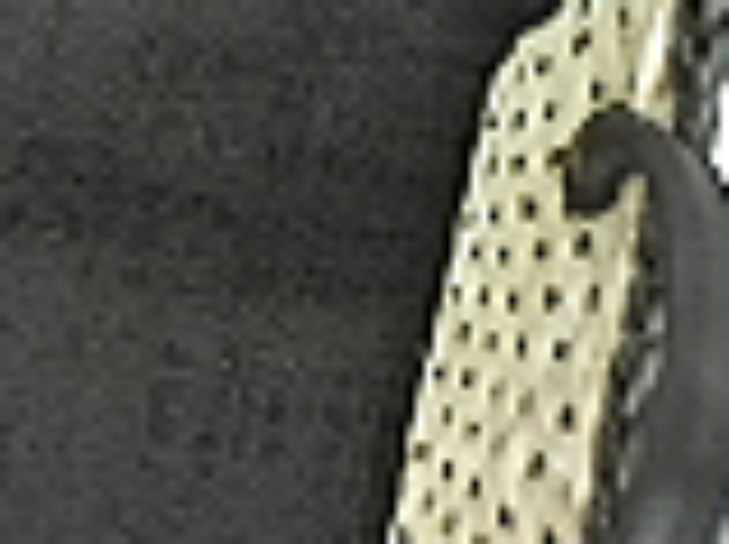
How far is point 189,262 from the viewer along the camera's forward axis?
12.46 inches

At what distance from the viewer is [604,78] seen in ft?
0.713

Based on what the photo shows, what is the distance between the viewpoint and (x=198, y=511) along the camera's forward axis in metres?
0.315

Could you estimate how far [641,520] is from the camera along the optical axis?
0.384ft

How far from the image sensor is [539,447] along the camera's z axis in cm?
21.0

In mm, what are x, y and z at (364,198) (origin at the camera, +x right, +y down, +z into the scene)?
(1, -29, 328)

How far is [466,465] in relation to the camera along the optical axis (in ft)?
0.846

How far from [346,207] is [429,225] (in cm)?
3.4

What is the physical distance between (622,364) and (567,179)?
5.6cm

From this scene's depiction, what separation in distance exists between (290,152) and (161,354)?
8.7cm

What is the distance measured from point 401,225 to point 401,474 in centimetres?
9.7

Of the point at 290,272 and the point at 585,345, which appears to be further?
the point at 290,272

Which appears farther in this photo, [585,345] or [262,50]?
[262,50]

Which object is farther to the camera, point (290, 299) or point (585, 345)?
point (290, 299)

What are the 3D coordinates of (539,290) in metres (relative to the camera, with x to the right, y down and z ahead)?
(0.050, 0.005, 0.232)

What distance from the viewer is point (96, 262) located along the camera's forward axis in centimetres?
31.1

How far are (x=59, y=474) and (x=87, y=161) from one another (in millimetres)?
108

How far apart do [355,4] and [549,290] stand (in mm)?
162

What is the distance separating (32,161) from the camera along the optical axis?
30.9cm

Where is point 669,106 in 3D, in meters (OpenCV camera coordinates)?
(0.068, -0.037, 0.177)

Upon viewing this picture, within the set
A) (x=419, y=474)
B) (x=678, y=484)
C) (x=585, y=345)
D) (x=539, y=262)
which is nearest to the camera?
(x=678, y=484)

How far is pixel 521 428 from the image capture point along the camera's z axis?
0.224 m

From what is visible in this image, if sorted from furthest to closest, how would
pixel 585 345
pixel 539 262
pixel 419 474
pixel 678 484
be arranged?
pixel 419 474
pixel 539 262
pixel 585 345
pixel 678 484
